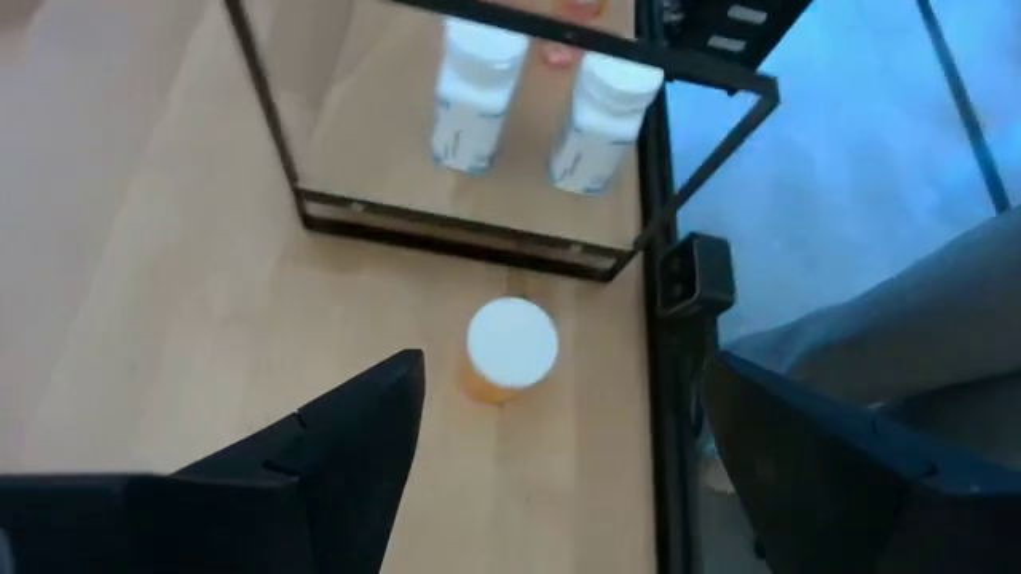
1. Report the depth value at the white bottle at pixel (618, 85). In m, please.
0.246 meters
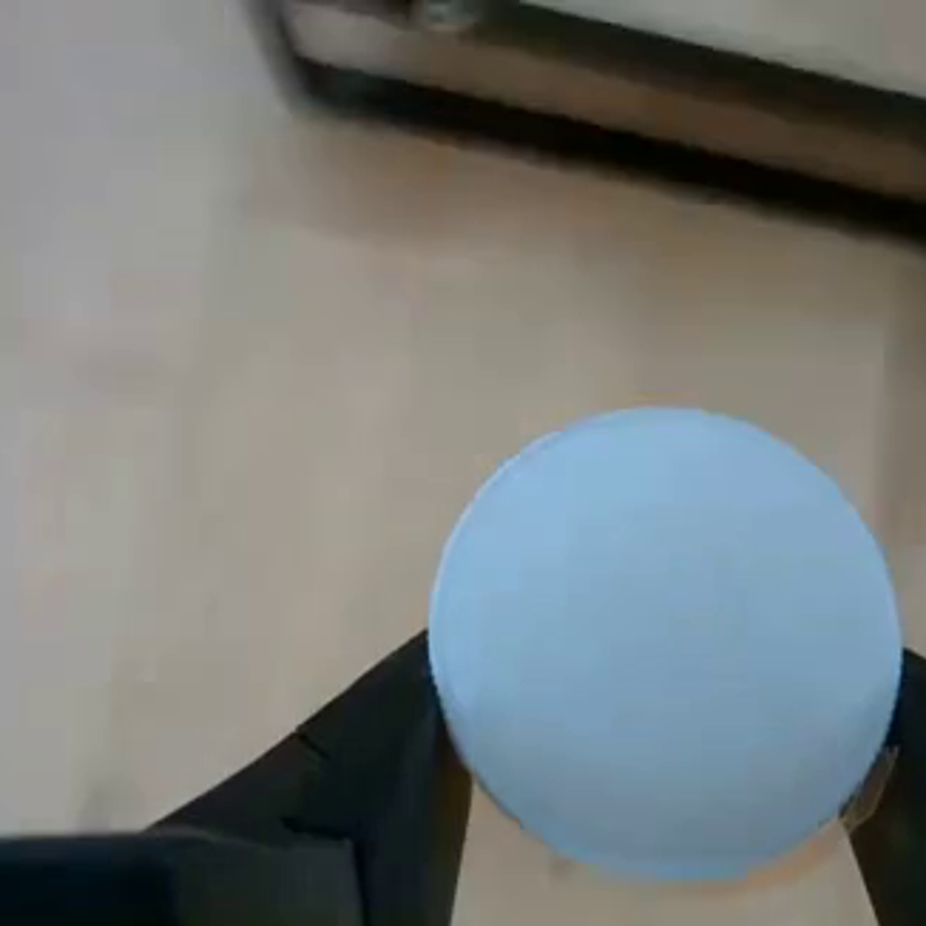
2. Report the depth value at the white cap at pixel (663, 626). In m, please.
0.088 meters
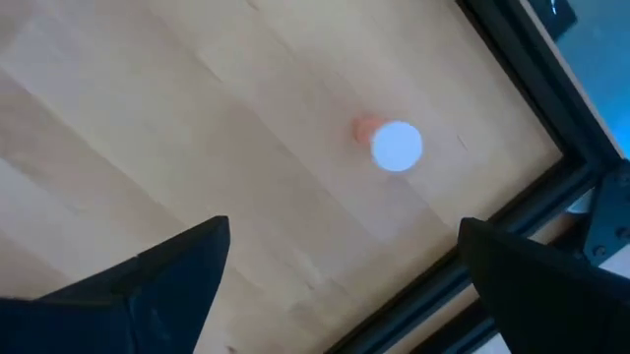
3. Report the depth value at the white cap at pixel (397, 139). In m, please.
0.167 meters
